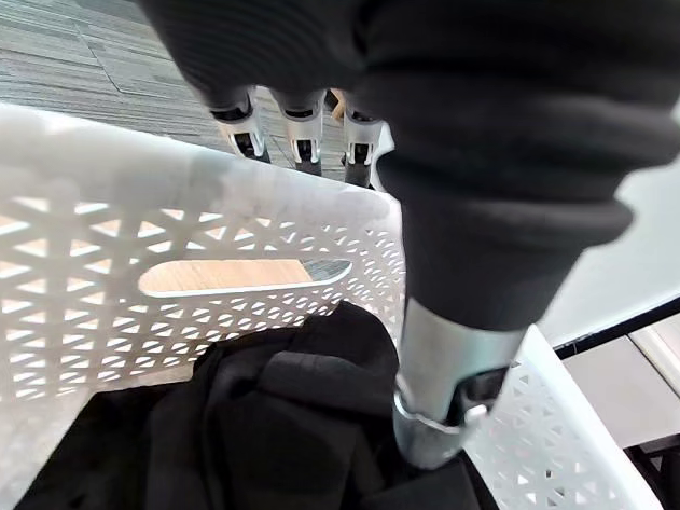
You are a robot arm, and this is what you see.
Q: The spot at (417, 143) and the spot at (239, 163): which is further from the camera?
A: the spot at (239, 163)
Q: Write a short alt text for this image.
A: Robot hand at the rim of a laundry-style basket holding black cloth.
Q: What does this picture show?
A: A robotic hand with black and silver fingers reaches over the edge of a white perforated basket that has dark fabric inside.
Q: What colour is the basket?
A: White
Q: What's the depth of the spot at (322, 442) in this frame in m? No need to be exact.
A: 0.09 meters
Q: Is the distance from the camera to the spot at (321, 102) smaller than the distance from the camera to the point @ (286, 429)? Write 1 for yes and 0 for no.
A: 0
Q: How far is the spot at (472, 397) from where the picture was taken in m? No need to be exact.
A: 0.07 meters
